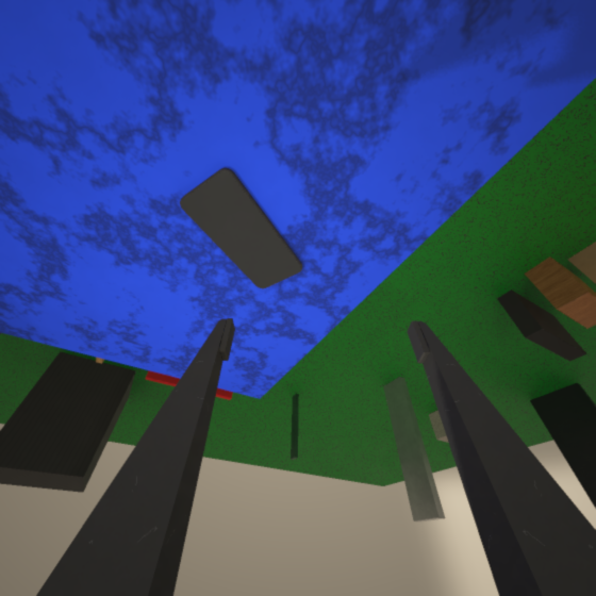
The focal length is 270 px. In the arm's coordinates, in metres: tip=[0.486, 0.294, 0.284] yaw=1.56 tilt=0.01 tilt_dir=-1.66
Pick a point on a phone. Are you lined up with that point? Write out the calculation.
Phone: at (241, 229)
Going straight down, the gripper lands at: (310, 145)
Error right in the image: about -0.081 m
Error up in the image: about -0.091 m
Image right, in the arm's axes = (cos(yaw), sin(yaw)) = (cos(1.56), sin(1.56)) = (0.011, 1.000)
Image up, in the arm's axes = (-sin(yaw), cos(yaw)) = (-1.000, 0.011)
Move = error right * image right + error up * image up = -0.081 * (0.011, 1.000) + (-0.091) * (-1.000, 0.011) = (0.090, -0.082) m
New position = tip + move = (0.486, 0.294) + (0.090, -0.082) = (0.576, 0.212) m
Length of the move = sqrt(0.090^2 + (-0.082)^2) = 0.122 m
Lined up (within 0.02 m)? 0.122 >= 0.02, so no
